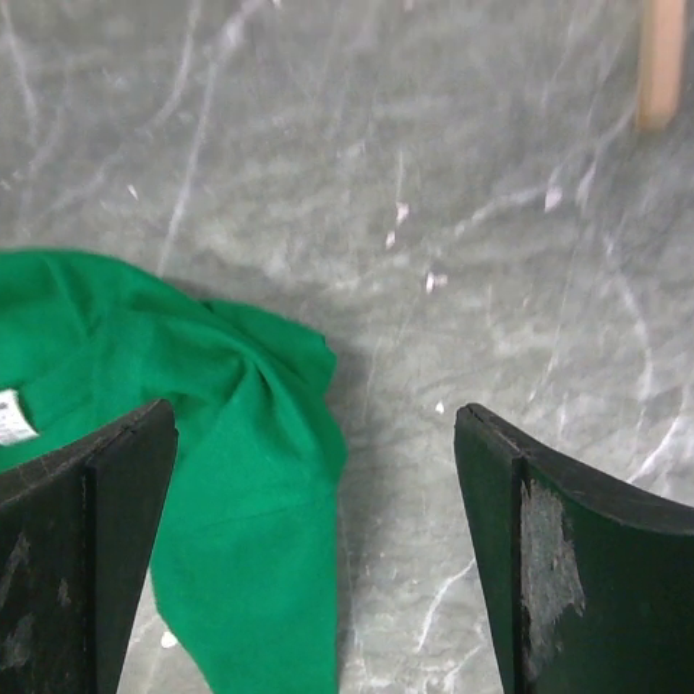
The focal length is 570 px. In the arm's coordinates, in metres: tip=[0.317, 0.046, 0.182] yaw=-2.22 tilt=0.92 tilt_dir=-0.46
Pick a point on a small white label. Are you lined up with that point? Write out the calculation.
Small white label: at (2, 412)
Where the gripper would land if lowered straight down: (402, 379)
Offset right in the image ≈ -0.215 m
Offset up in the image ≈ -0.020 m
Image right, in the arm's axes = (cos(yaw), sin(yaw)) = (cos(-2.22), sin(-2.22)) = (-0.605, -0.797)
Image up, in the arm's axes = (-sin(yaw), cos(yaw)) = (0.797, -0.605)
Move = offset right * image right + offset up * image up = -0.215 * (-0.605, -0.797) + (-0.020) * (0.797, -0.605) = (0.114, 0.183) m
Target = tip + move = (0.317, 0.046) + (0.114, 0.183) = (0.431, 0.229) m
Distance to move = sqrt(0.114^2 + 0.183^2) = 0.216 m
Lined up (within 0.02 m)? 0.216 >= 0.02, so no
